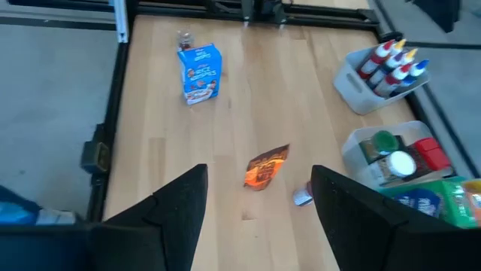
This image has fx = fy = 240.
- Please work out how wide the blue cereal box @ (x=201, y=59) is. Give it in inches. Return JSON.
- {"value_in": 3.2}
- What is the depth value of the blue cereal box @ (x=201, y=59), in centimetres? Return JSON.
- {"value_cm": 44.6}
